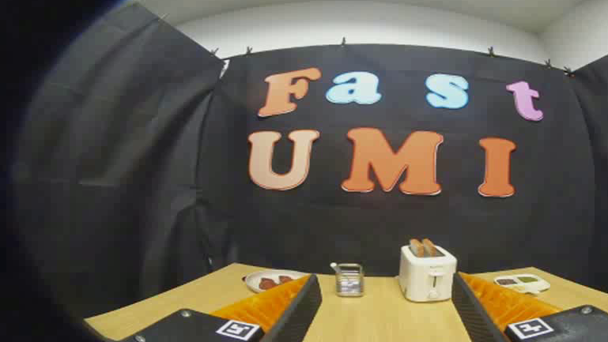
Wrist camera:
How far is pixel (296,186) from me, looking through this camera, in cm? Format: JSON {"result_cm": 103.8}
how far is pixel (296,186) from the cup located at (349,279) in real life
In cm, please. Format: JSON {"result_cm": 49.1}
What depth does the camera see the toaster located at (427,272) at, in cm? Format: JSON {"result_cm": 54.7}
